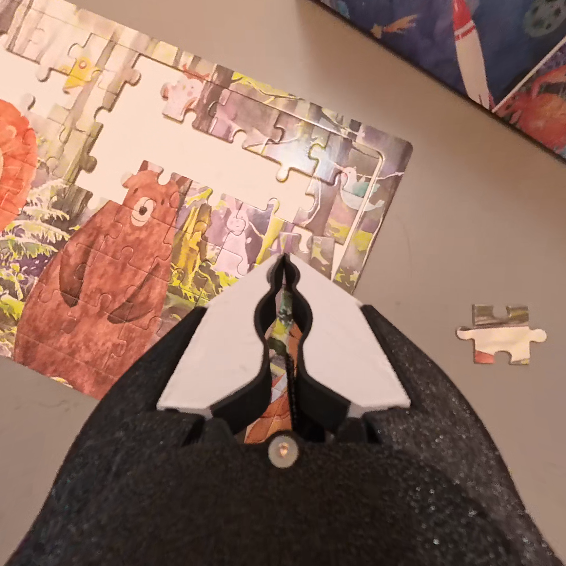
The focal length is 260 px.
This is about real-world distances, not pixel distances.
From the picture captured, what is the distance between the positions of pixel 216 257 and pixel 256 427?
102mm

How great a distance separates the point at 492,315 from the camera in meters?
0.153

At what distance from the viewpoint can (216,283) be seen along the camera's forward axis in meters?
0.159

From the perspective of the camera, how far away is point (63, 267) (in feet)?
0.530

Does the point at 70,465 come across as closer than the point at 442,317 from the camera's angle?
Yes

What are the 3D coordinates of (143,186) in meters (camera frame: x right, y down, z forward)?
(-0.086, -0.059, 0.164)

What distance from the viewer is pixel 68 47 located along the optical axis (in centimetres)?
17.2

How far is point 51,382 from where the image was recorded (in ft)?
0.514

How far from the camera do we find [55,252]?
162 mm

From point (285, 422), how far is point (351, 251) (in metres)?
0.107

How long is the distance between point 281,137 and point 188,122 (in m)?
0.059

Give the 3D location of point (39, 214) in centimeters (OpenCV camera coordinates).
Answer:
(-14.9, -4.2, 16.4)

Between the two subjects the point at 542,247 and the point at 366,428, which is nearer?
the point at 366,428

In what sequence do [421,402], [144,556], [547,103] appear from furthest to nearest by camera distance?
1. [547,103]
2. [421,402]
3. [144,556]

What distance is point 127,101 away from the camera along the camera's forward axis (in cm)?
16.9

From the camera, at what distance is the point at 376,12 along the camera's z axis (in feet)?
0.513

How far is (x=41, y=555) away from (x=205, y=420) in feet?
0.099

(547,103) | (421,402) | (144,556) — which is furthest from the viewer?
(547,103)

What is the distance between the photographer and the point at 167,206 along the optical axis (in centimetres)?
16.3

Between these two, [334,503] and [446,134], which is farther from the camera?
[446,134]

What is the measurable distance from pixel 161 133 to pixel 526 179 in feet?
0.748

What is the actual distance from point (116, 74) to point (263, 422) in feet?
0.767

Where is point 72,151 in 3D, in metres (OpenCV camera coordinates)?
(-0.131, -0.082, 0.167)
